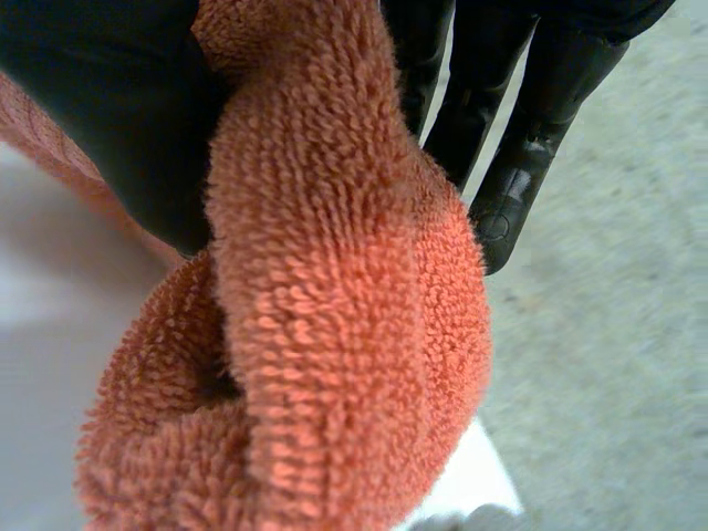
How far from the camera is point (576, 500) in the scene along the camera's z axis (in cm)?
50.6

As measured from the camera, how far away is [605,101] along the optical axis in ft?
1.57

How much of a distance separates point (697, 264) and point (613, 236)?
8.3 cm

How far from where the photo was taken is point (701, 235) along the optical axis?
0.45m

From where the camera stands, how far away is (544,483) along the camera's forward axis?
20.41 inches

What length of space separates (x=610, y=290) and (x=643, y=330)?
0.05 meters

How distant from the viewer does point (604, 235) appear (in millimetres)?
486

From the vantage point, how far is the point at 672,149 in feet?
1.50

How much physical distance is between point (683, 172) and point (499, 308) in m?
0.24

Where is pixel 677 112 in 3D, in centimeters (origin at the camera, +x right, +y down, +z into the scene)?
(34.5, -15.8, 45.5)

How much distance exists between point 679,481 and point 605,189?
0.33 metres

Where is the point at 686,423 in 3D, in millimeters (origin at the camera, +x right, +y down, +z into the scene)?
(360, 173, 462)

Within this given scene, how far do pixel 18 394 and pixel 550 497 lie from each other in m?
0.57

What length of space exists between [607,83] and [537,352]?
1.032 ft

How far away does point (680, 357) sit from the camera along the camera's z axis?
462 millimetres

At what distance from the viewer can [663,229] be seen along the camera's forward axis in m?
0.46

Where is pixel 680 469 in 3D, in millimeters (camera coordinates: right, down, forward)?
(356, 224, 465)

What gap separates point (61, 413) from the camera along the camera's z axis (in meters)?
0.14
